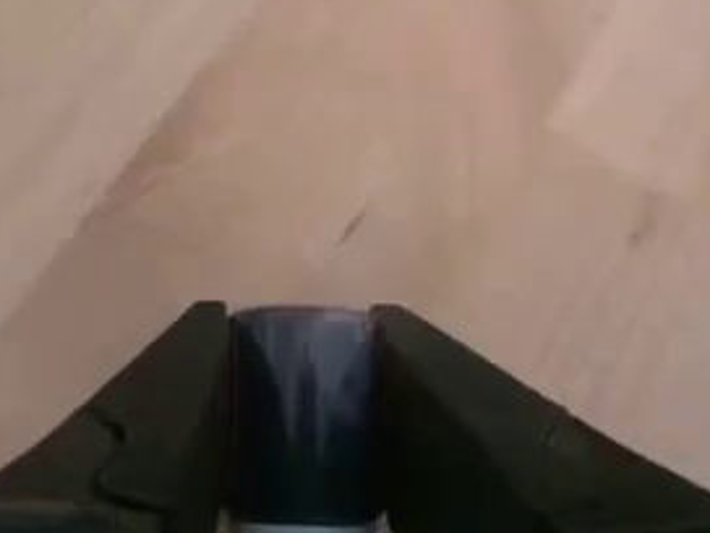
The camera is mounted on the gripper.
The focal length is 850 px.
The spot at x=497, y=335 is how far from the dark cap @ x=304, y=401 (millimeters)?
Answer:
34
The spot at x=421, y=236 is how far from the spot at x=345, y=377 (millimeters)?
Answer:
31
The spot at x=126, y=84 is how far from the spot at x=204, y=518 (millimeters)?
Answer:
61
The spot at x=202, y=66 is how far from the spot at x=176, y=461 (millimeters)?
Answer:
66
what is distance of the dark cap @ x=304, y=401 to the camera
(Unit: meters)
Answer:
0.091
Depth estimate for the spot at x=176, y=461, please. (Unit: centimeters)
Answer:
6.7
